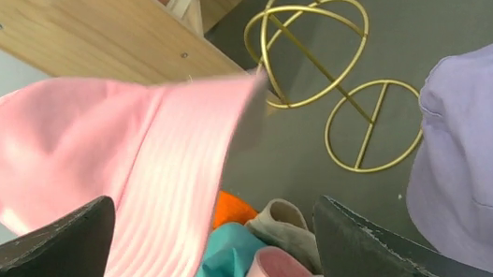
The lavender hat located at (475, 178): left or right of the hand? right
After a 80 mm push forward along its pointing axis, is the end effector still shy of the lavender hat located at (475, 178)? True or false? false
